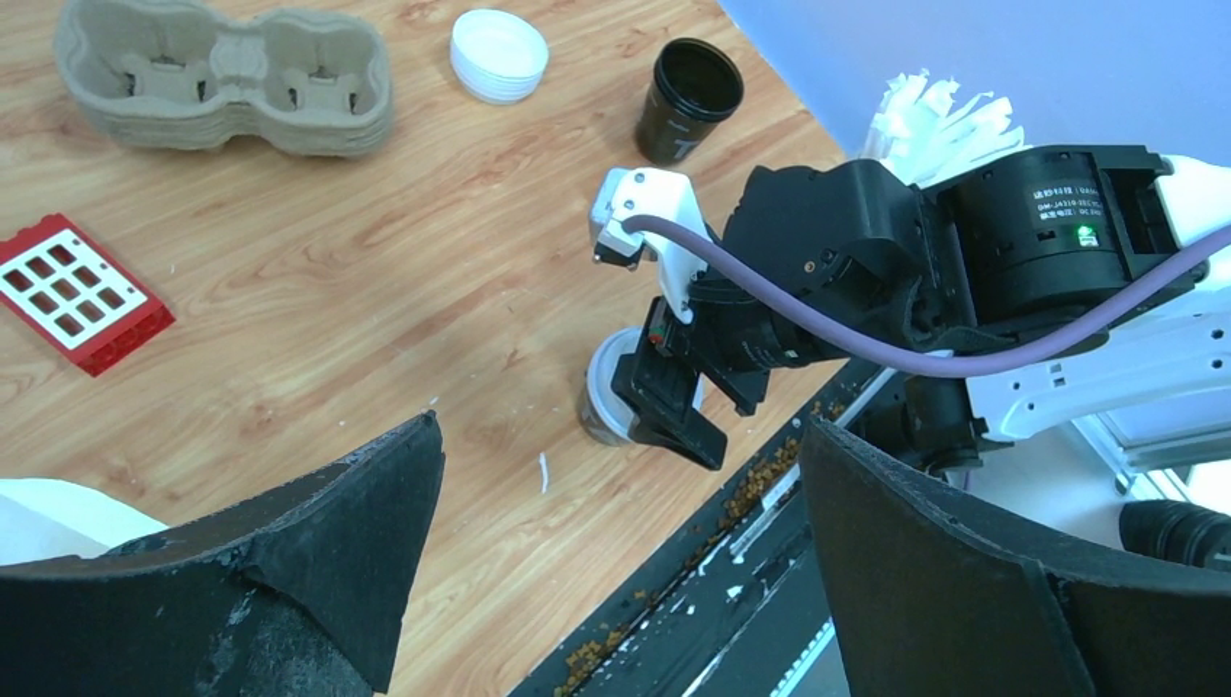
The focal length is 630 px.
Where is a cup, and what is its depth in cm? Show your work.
Pixel: (677, 105)
Edge pixels: (647, 93), (728, 117)
Apparent size = √((728 − 647)² + (117 − 93)²) = 84 px
Physical size ≈ 8.0 cm
Depth = focal length × physical size ÷ apparent size = 630 × 8.0 ÷ 84 = 60.0 cm
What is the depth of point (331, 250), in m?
0.522
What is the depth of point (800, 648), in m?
0.541
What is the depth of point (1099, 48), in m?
0.592
